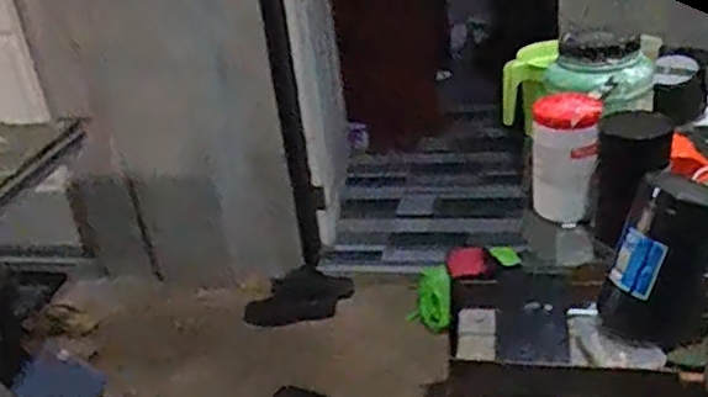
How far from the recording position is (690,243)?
0.824 meters

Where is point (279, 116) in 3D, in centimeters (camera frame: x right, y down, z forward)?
(-29.1, -32.0, 293.8)

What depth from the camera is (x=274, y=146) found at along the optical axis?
9.598ft

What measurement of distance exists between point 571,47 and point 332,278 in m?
1.886

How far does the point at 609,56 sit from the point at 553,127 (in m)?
0.197

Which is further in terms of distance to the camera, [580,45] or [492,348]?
[580,45]

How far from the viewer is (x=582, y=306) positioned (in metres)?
0.930

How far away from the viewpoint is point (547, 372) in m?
0.837

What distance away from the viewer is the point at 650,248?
821mm

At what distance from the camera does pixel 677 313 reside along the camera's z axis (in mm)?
841

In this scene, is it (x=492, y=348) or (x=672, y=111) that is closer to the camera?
(x=492, y=348)

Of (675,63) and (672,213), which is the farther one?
(675,63)

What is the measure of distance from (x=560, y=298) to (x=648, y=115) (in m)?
0.415

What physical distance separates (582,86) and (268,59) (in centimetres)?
188.0

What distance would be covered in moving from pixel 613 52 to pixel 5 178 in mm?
1324

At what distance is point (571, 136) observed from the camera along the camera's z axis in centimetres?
111.1

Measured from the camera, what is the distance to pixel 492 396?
2.795ft

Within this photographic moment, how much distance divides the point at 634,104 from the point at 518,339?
0.479 meters

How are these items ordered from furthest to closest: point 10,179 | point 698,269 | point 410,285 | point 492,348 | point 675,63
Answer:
point 410,285 > point 10,179 > point 675,63 > point 492,348 > point 698,269

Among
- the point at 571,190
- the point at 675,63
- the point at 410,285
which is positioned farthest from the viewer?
the point at 410,285

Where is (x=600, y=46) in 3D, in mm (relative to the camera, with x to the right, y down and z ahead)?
(395, -245, 1211)

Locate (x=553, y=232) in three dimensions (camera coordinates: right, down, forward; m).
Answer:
(0.301, 0.051, 1.139)

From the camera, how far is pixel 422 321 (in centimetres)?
271.1
